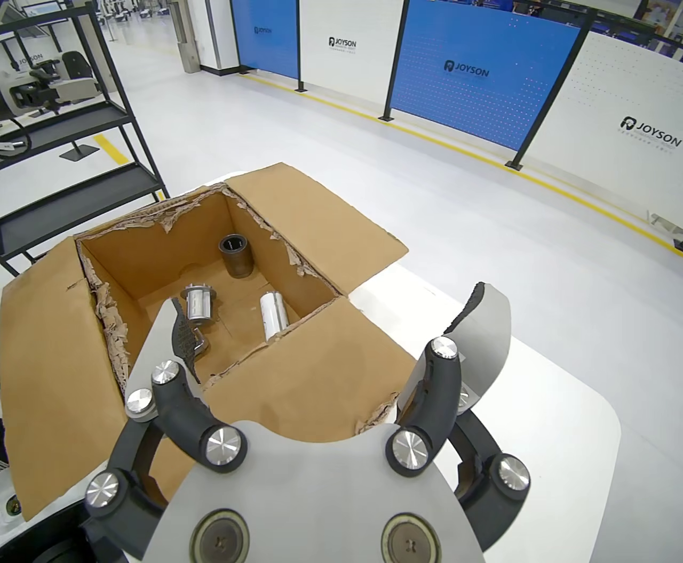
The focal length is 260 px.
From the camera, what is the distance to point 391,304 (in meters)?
0.483

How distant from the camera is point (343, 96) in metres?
3.158

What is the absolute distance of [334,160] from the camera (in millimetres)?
2223

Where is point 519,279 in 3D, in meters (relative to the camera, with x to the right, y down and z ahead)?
(1.118, 0.020, 1.422)

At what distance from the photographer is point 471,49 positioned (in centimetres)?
200.1

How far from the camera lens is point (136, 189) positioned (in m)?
1.302

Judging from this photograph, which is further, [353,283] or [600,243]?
[600,243]

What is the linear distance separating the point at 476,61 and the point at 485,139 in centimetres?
66.2

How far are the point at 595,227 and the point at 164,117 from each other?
13.528ft

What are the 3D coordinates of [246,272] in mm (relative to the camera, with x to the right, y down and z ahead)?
(-152, -5, 492)

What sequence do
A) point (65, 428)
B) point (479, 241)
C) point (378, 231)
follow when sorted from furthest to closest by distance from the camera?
point (479, 241) > point (378, 231) > point (65, 428)

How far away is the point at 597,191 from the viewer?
6.382 feet

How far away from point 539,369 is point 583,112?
8.289 feet

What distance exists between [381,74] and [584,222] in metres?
2.382

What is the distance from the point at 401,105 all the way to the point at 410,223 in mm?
1807

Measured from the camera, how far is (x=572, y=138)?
1881 mm

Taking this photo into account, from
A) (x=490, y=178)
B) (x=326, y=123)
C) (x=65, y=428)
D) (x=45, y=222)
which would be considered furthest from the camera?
(x=326, y=123)

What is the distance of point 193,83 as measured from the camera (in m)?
3.522

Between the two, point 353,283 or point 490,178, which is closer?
point 353,283

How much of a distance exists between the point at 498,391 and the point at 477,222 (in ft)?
5.431

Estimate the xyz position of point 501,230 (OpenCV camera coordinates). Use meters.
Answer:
(1.201, -0.310, 1.692)

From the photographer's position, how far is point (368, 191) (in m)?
1.939

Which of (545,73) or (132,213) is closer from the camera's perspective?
(132,213)
